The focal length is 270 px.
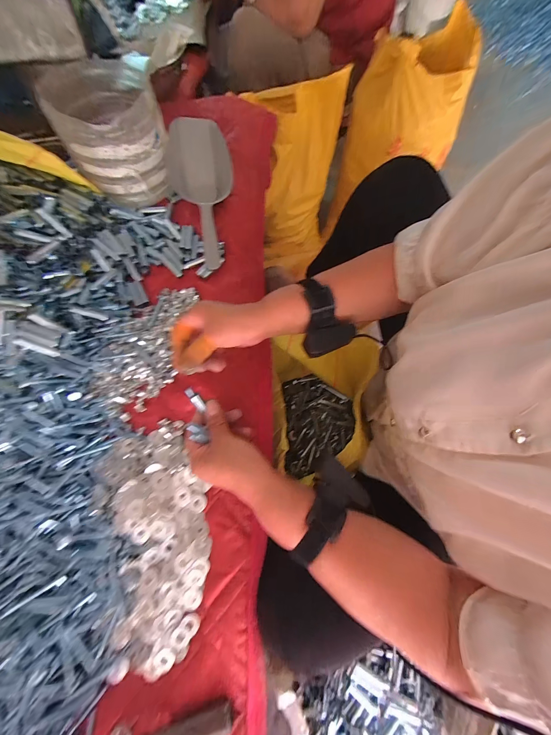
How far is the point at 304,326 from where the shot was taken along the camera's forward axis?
0.356 m

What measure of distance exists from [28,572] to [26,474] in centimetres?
11.3

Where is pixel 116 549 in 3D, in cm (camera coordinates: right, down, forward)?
(-19.8, 22.7, 34.2)

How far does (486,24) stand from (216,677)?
279.9cm

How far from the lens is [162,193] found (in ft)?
1.601

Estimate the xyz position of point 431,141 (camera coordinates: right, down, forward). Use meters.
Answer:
(0.396, -0.572, 0.694)

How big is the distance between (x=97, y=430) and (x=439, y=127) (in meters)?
0.986

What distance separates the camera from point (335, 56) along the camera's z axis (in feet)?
2.630

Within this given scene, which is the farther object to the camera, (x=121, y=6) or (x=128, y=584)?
(x=121, y=6)

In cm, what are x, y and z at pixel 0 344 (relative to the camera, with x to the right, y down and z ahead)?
(-36.8, -3.1, 36.8)

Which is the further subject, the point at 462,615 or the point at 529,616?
the point at 462,615

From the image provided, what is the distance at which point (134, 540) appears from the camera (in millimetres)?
343

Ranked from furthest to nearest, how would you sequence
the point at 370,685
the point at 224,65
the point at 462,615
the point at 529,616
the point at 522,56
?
the point at 522,56, the point at 224,65, the point at 370,685, the point at 462,615, the point at 529,616

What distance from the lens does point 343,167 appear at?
83.1 cm

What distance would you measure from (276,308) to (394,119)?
0.671 m

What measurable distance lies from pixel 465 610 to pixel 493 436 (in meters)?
0.157

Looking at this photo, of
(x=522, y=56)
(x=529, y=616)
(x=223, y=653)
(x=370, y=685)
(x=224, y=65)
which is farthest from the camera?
(x=522, y=56)

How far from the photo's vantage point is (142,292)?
458mm

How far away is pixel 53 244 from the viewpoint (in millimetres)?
399

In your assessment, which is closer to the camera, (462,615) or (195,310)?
(462,615)

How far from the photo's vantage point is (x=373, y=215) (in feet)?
1.550

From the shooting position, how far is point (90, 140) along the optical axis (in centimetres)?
38.4

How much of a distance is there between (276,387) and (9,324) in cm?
39.0
